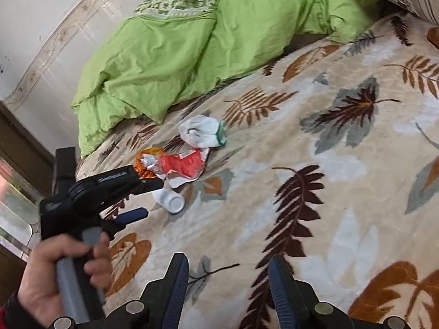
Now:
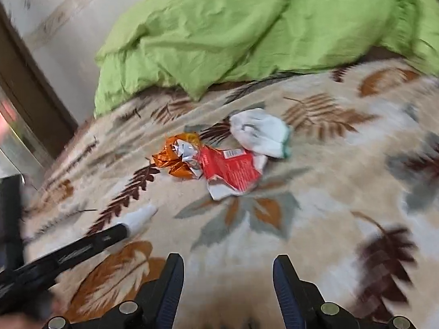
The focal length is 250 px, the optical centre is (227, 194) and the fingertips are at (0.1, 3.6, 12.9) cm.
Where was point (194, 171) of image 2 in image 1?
[159, 175]
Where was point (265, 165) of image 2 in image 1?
[208, 154]
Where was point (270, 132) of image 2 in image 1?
[208, 129]
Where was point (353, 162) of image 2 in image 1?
[273, 132]
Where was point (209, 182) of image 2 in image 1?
[168, 177]
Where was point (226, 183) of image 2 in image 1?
[182, 175]
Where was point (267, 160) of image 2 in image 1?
[210, 151]
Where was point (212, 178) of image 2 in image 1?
[168, 173]
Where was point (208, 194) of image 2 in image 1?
[170, 187]
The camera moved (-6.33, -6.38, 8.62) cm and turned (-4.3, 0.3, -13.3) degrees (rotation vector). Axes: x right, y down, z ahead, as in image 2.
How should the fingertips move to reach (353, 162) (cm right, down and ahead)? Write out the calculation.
Same point in image 1: (273, 132)
Lens distortion: too large to triangulate
Estimated depth ≈ 27.8 cm
Right of the camera ≈ 15.6 cm
Down from the camera ≈ -4.0 cm
From the fingertips = (right, down, depth) − fingertips = (15.6, -4.0, 27.8) − (0.1, 3.6, 12.9) = (15.5, -7.6, 14.9) cm
If I closed now, would that point be between the fingertips? no
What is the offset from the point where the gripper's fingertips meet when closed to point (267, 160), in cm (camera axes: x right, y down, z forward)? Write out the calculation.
Same point in image 1: (210, 151)
Lens distortion: small
Without the rotation = (210, 151) rotated by (4.3, -0.3, 13.3) degrees = (221, 129)
Shift in x = 221 − 267 = -46 px
Pixels from centre = 221 − 227 = -6 px
Depth = (focal length × move right − pixels from centre × move ahead) / shift = (250 × (-6.33) − (-6) × 8.62) / (-46) = (-1582.5 − (-51.72)) / (-46) = -1530.78 / (-46) = 33.3 cm
Right of the camera ≈ 5.5 cm
Down from the camera ≈ -4.6 cm
From the fingertips = (right, down, depth) − fingertips = (5.5, -4.6, 33.3) − (0.1, 3.6, 12.9) = (5.4, -8.2, 20.4) cm
If I closed now, would that point be between the fingertips? no
